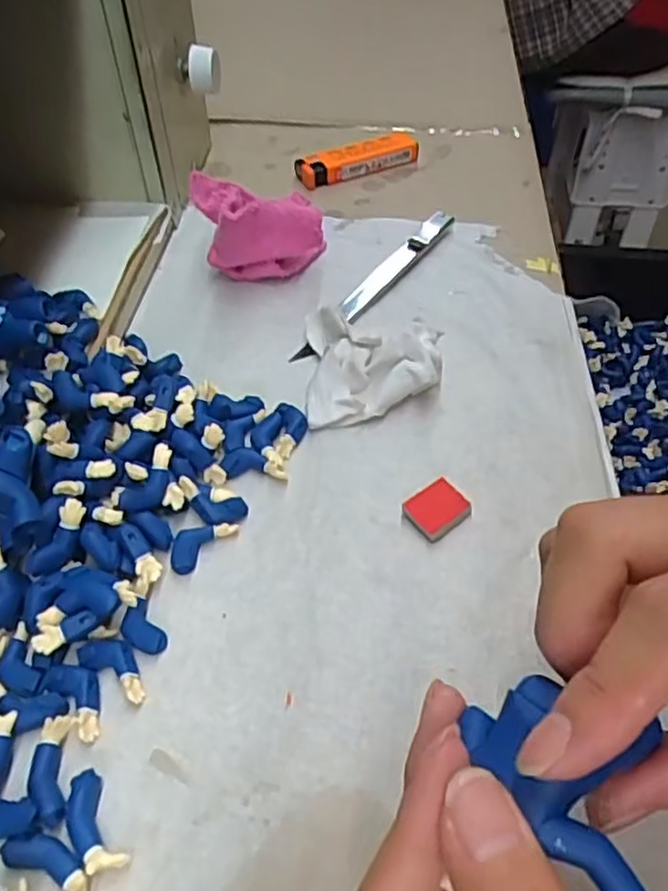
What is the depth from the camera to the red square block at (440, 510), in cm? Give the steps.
Opposite edges: (413, 527), (459, 490)
Physical span parallel to the image plane: about 2.3 cm
Span in the image = sqrt((459 - 413)^2 + (527 - 490)^2) = 59 px
Focal length: about 710 px
Depth = focal length * physical span / span in the image = 710 * 2.3 / 59 = 27.7 cm
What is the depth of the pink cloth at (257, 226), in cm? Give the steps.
Opposite edges: (191, 202), (324, 233)
Physical span parallel to the image plane: about 7.1 cm
Span in the image = sqrt((324 - 191)^2 + (233 - 202)^2) = 137 px
Depth = focal length * physical span / span in the image = 710 * 7.1 / 137 = 36.8 cm
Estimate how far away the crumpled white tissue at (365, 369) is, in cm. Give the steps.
Opposite edges: (313, 370), (442, 369)
Physical span parallel to the image plane: about 5.8 cm
Span in the image = sqrt((442 - 313)^2 + (370 - 369)^2) = 129 px
Depth = focal length * physical span / span in the image = 710 * 5.8 / 129 = 31.9 cm
